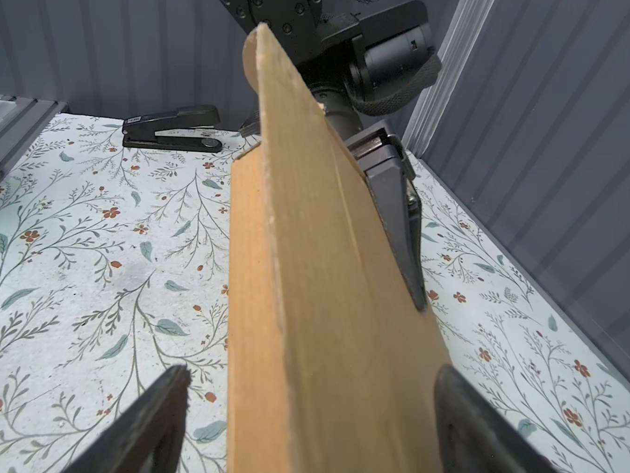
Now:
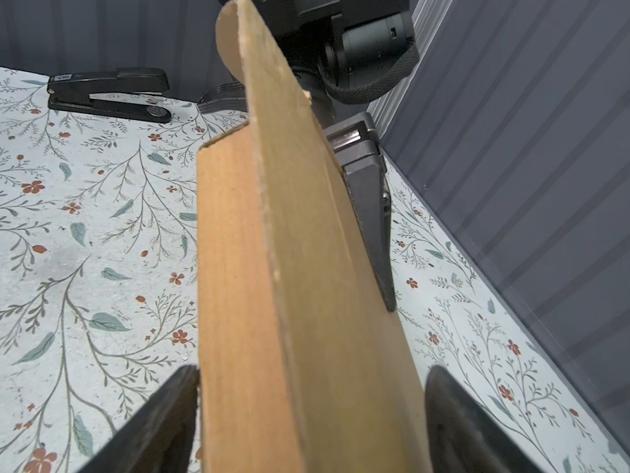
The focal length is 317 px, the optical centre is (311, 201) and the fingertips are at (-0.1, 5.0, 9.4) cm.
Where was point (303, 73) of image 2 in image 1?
[329, 91]
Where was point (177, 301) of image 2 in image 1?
[227, 310]
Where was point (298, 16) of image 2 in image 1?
[321, 42]
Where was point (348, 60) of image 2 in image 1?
[372, 75]
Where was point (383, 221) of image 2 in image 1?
[410, 222]
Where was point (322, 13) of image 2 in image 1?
[344, 36]
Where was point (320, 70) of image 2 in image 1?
[347, 88]
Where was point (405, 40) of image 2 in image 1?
[426, 50]
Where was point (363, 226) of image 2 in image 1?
[387, 226]
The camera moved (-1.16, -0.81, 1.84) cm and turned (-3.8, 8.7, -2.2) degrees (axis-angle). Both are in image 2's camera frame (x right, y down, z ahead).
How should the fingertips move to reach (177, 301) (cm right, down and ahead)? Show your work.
In image 1: (227, 310)
Lens distortion: small, but non-square pixels can throw off triangulation
Estimated depth ≈ 29.6 cm
Right of the camera ≈ -12.5 cm
Down from the camera ≈ 8.7 cm
From the fingertips = (right, down, depth) − fingertips = (-12.5, 8.7, 29.6) − (-0.1, 5.0, 9.4) = (-12.4, 3.7, 20.2) cm
Between the fingers? no
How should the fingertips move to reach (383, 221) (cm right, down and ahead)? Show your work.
In image 1: (410, 222)
Lens distortion: small
Without the rotation = (410, 222) rotated by (3.8, -8.7, 2.2) degrees = (359, 203)
Parallax in x = 359 − 383 = -24 px
Pixels from centre = 359 − 311 = 48 px
Depth = (focal length × move right − pixels from centre × move ahead) / parallax = (317 × (-1.16) − 48 × 1.84) / (-24) = (-367.72 − 88.32) / (-24) = -456.04 / (-24) = 19.0 cm
Right of the camera = (x − centre x) × depth / focal length = (383 − 311) × 19.0 / 317 = 4.3 cm
Down from the camera = (y − centre y) × depth / focal length = (221 − 201) × 19.0 / 317 = 1.2 cm
From the fingertips = (right, down, depth) − fingertips = (4.3, 1.2, 19.0) − (-0.1, 5.0, 9.4) = (4.4, -3.8, 9.6) cm
Between the fingers? no
